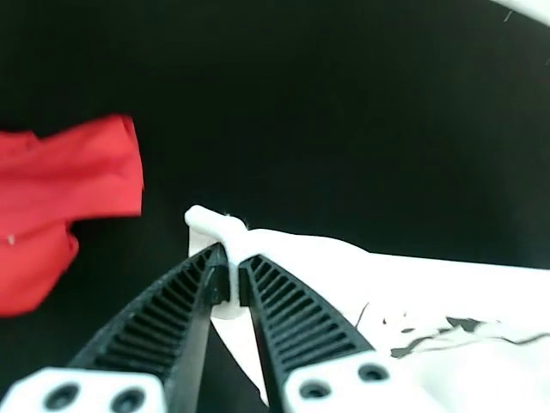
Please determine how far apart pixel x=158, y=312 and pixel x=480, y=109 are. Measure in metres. about 0.323 m
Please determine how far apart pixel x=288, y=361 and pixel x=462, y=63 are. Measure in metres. about 0.339 m
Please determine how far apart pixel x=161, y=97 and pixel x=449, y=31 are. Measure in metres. about 0.254 m
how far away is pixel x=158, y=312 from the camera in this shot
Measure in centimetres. about 9.6 cm
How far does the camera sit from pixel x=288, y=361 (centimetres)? about 8.3 cm
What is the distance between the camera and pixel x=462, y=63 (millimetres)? about 337 mm
